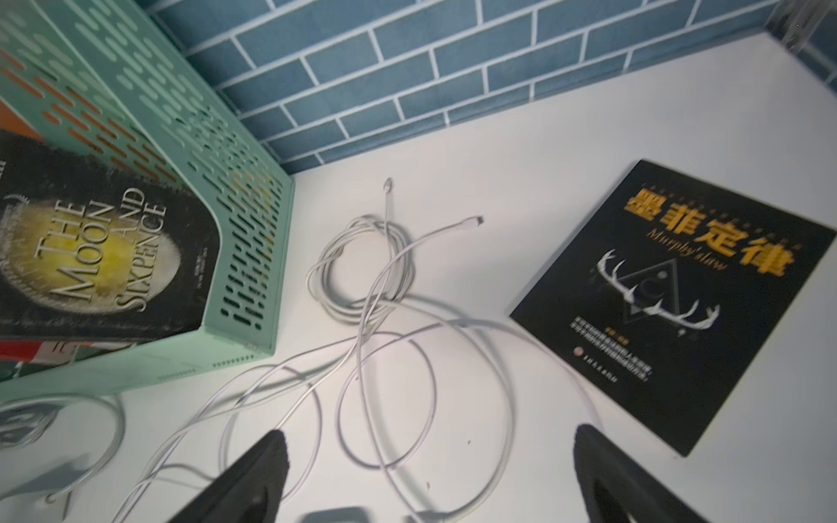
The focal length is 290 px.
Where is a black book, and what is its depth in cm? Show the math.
Position in the image: (658, 303)
Edge pixels: (597, 386), (748, 198)
Size in the image = sqrt((748 - 597)**2 + (386 - 198)**2) = 241 px
Actual size ~ 20.7 cm
Distance from the camera = focal length * actual size / size in the image = 290 * 20.7 / 241 = 24.9 cm
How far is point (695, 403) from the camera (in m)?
0.21
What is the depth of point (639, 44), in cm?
37.3
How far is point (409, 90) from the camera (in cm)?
42.1
